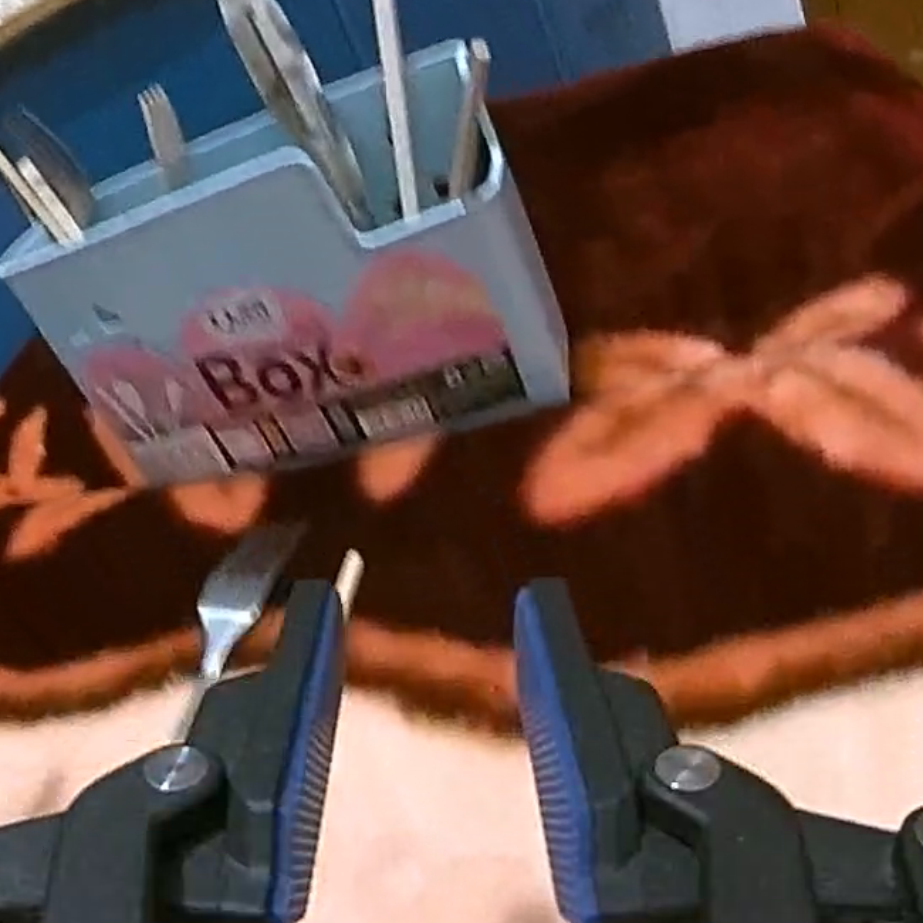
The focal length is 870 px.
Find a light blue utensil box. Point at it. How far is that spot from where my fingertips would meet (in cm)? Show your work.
Where the fingertips would meet: at (429, 625), depth ≈ 12.9 cm
Light blue utensil box: at (226, 318), depth ≈ 29.4 cm
Ahead = object depth - fingertip depth = 29.4 - 12.9 = 16.5 cm
Right of the fingertips ≈ -6.8 cm
Down from the fingertips ≈ -5.9 cm
Total distance = sqrt(ahead^2 + right^2 + down^2) = sqrt(16.5^2 + (-6.8)^2 + (-5.9)^2) = 18.8 cm
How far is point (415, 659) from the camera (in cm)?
23.1
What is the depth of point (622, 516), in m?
0.24
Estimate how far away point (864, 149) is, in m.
0.34
